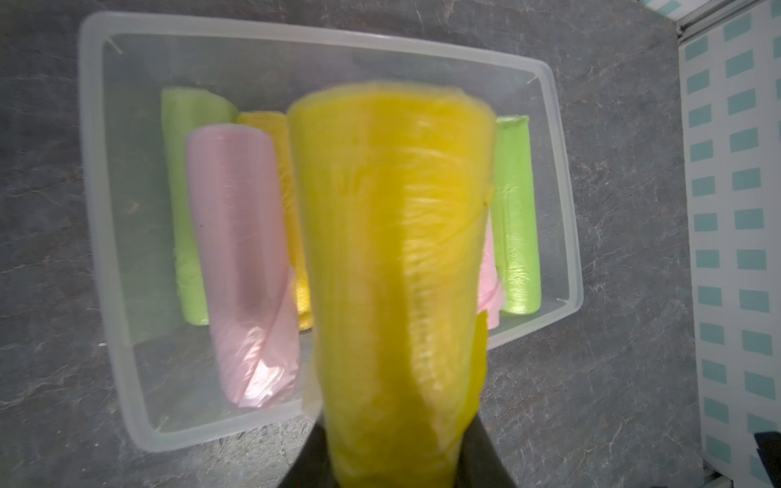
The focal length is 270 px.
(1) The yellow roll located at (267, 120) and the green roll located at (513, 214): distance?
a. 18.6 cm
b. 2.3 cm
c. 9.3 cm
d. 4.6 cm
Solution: a
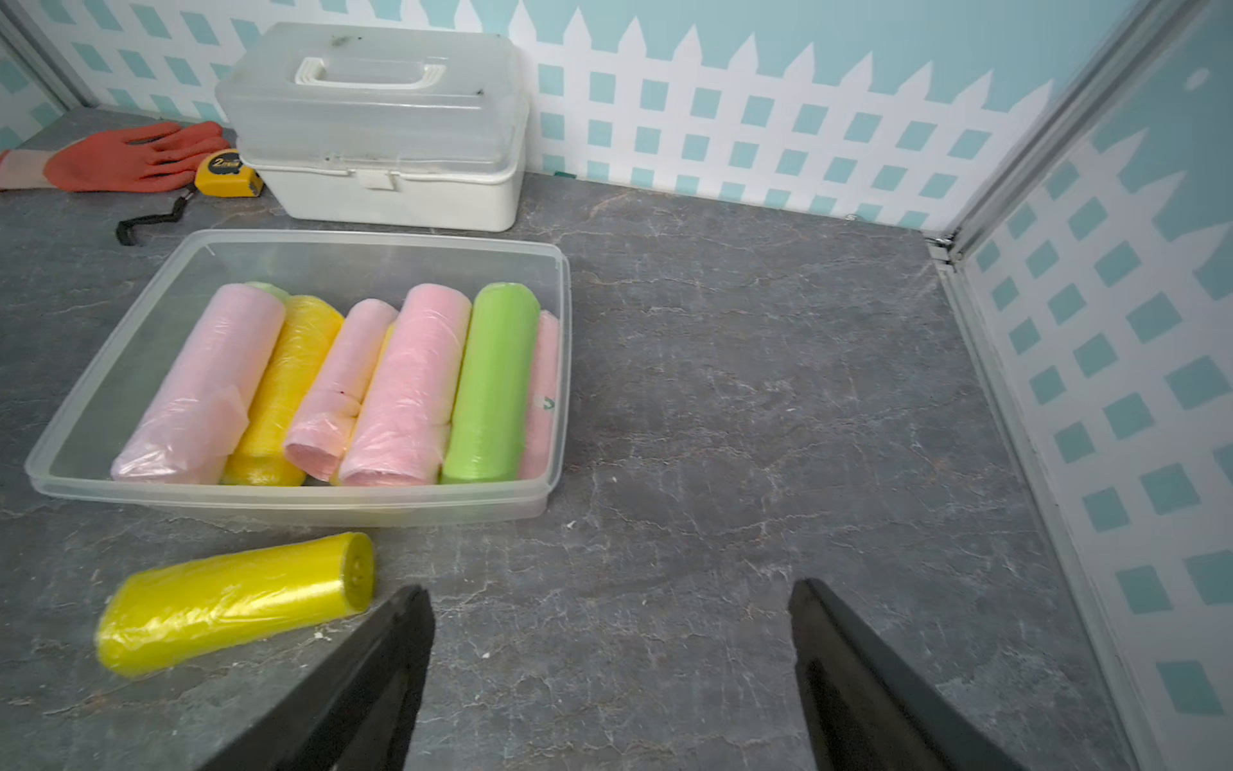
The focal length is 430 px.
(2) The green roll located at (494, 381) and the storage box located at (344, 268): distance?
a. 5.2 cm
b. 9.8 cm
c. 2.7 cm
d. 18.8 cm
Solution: d
